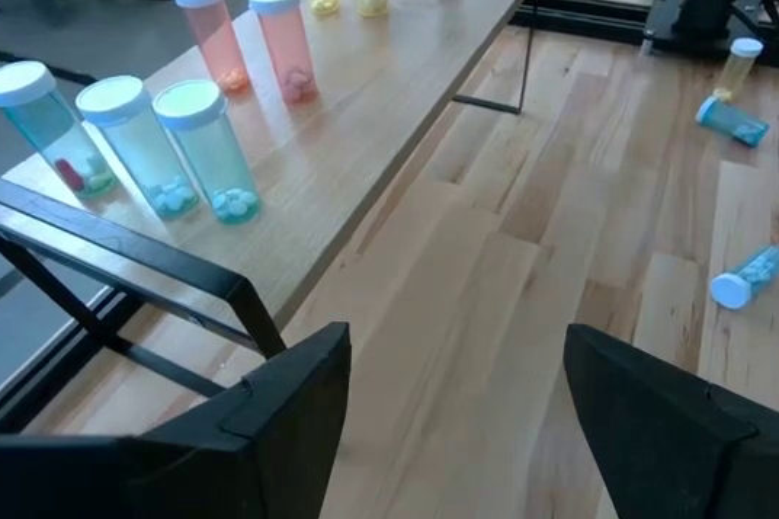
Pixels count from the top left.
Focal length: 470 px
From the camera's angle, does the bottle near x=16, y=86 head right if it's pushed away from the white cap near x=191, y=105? No.
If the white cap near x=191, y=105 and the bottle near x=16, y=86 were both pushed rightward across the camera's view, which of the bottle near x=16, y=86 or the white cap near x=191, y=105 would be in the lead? The white cap.
